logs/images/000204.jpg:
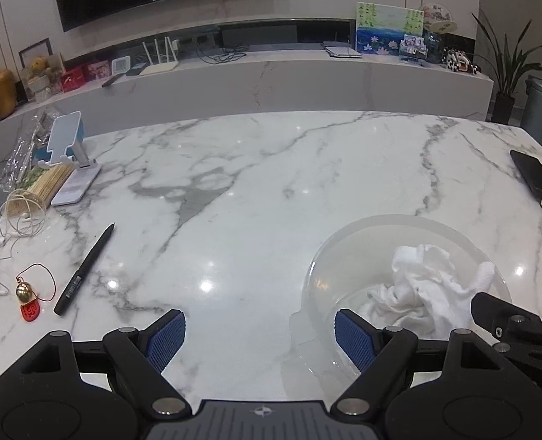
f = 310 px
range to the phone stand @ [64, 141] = 37 centimeters.
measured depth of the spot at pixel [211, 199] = 35 centimeters.
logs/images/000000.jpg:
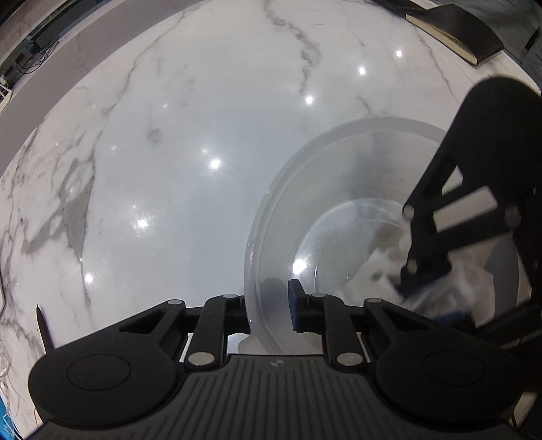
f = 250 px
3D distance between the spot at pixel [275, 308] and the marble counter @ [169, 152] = 15 centimeters.
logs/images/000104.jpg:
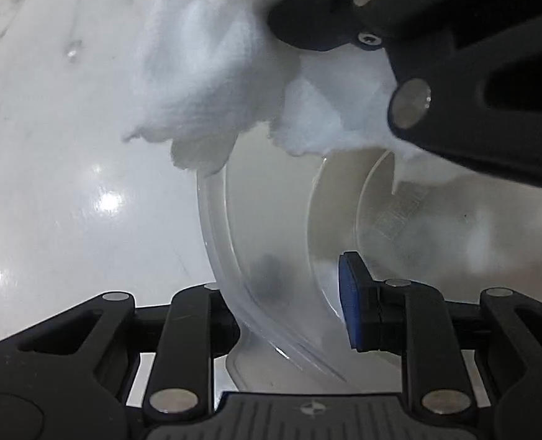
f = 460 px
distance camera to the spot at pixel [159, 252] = 17 centimeters.
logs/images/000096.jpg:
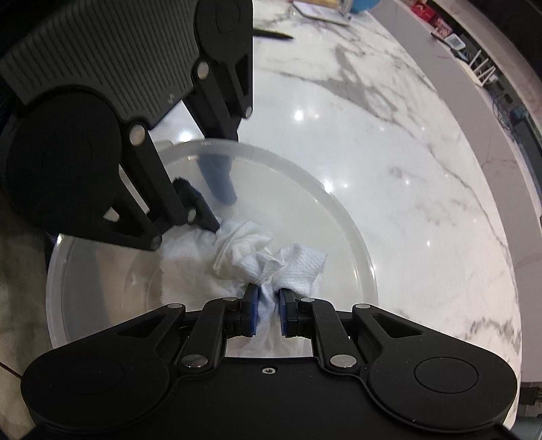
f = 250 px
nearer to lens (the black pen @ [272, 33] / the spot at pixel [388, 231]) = The spot at pixel [388, 231].
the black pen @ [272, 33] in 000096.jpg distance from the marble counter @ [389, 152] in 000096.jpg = 22 centimeters.
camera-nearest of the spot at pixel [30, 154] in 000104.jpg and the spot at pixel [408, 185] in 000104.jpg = The spot at pixel [408, 185] in 000104.jpg.
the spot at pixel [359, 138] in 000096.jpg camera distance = 25 centimeters.
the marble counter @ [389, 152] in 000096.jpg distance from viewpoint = 26 centimeters.
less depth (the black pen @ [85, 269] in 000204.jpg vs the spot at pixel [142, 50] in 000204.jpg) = The black pen @ [85, 269] in 000204.jpg.
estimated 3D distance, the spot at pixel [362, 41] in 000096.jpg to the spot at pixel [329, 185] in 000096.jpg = 35 centimeters.
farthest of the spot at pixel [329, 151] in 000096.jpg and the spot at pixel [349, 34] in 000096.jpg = The spot at pixel [349, 34] in 000096.jpg.
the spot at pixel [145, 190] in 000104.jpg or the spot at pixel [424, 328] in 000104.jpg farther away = The spot at pixel [145, 190] in 000104.jpg.
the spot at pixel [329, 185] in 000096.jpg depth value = 22 centimeters.
